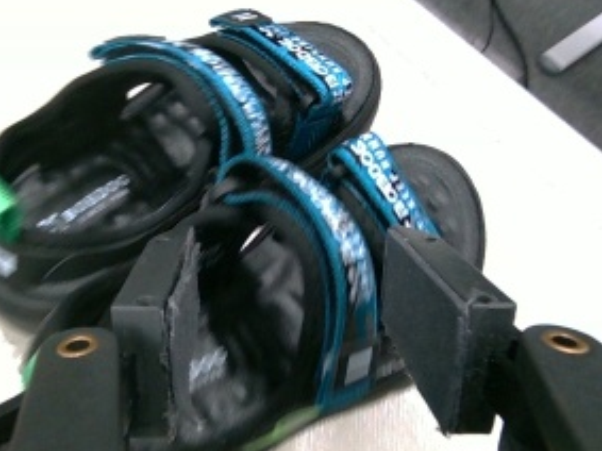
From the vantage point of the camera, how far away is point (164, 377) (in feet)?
0.23

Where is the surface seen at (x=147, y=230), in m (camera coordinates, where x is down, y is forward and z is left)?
(0.002, 0.141, 0.048)

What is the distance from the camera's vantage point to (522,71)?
139.2cm

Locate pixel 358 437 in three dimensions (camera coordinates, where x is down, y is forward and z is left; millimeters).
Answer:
(81, 179, -22)

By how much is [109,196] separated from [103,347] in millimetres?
126

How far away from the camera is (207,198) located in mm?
143

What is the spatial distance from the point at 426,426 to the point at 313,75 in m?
0.14

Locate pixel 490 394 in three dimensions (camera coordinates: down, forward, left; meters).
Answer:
(0.027, 0.077, -0.030)

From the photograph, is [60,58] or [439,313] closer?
[439,313]

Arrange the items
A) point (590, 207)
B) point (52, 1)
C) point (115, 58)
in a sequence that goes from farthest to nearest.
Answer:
point (52, 1)
point (590, 207)
point (115, 58)

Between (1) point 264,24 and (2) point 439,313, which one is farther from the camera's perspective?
(1) point 264,24

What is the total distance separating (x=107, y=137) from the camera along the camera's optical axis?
0.18 meters

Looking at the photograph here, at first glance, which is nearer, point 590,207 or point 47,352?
point 47,352

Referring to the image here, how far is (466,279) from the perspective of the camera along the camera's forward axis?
80mm

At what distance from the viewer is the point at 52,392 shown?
56 mm

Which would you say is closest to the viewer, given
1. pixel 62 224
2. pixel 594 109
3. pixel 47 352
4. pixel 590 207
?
pixel 47 352

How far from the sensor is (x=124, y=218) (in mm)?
176

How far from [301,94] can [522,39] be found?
1498mm

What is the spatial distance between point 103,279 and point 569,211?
0.653 feet

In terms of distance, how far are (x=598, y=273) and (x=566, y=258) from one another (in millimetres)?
14

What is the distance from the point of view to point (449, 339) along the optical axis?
0.252 feet

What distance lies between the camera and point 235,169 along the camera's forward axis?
0.456 ft

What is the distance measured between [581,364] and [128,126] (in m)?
0.18
